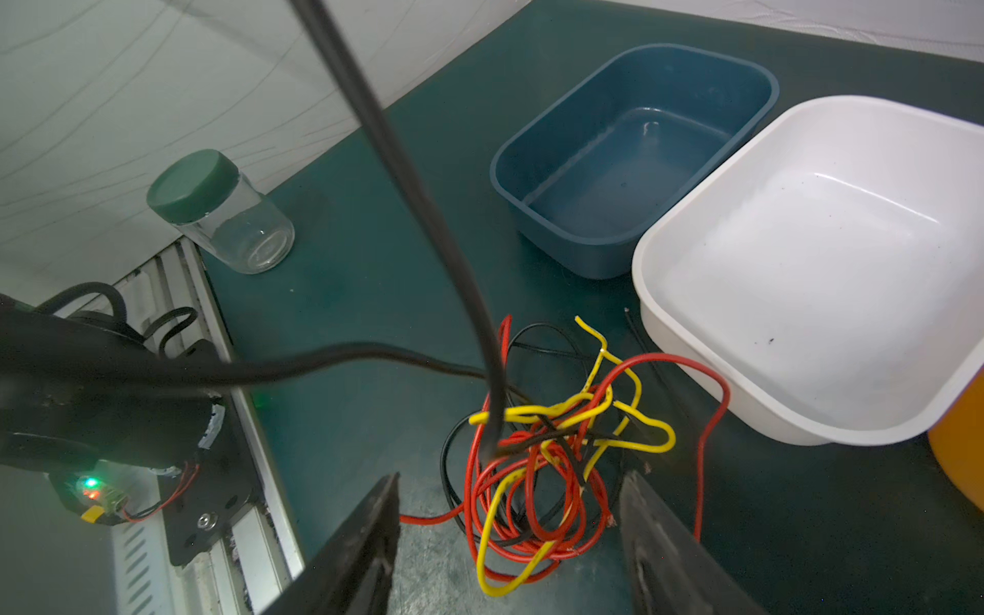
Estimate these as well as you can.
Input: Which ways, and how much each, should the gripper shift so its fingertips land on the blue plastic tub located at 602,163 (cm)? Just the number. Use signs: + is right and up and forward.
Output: (+10.7, +3.9, +33.8)
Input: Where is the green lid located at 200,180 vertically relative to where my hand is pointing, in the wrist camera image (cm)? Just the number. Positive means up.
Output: +3.1
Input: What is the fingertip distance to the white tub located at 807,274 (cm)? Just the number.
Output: 29.7
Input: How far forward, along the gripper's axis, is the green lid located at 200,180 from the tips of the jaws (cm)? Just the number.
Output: 28.7
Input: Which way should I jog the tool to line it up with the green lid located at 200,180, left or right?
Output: left
